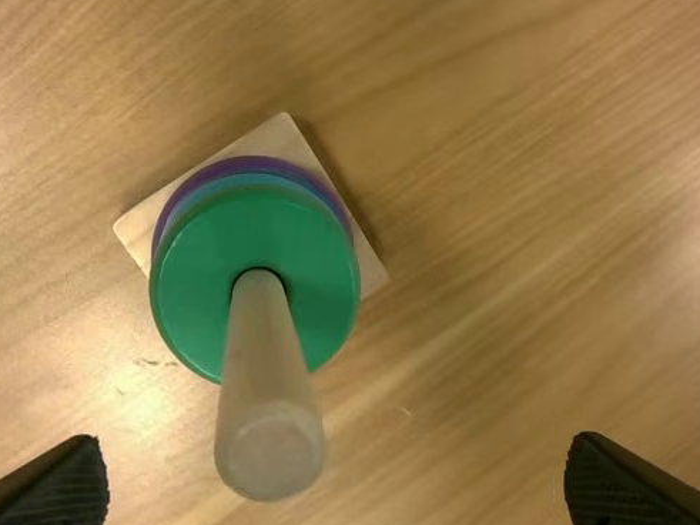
At what distance from the camera does the spot at (449, 246) appear?
A) 93mm
B) 265mm
C) 157mm
D) 449mm
Answer:
B
Please tell me the depth of the spot at (620, 63) as seen from the camera.
A) 177mm
B) 117mm
C) 268mm
D) 77mm
Answer:
C
From the camera, how far is the spot at (214, 176)?
A) 344mm
B) 105mm
C) 624mm
D) 190mm
Answer:
D
